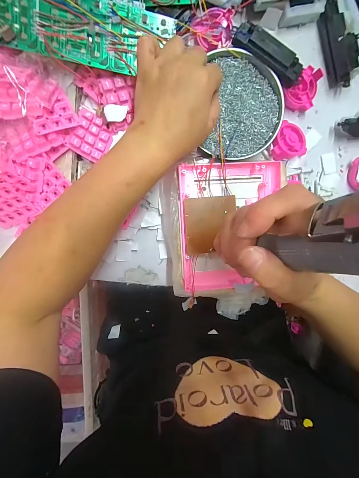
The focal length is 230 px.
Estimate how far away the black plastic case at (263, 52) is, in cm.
28.8
